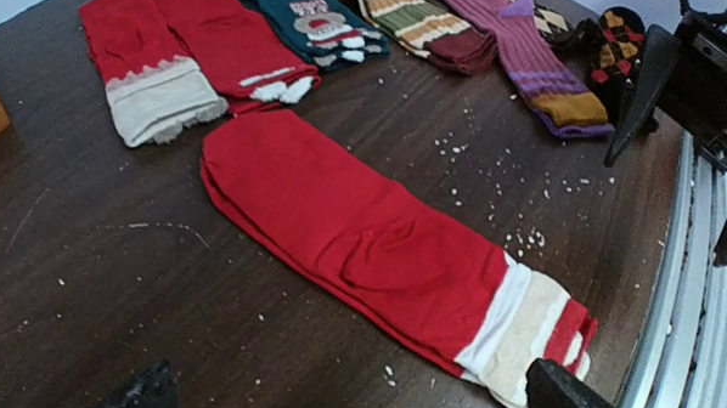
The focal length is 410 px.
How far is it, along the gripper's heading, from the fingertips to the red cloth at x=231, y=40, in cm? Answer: 29.3 centimeters.
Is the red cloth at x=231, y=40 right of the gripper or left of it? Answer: Left.
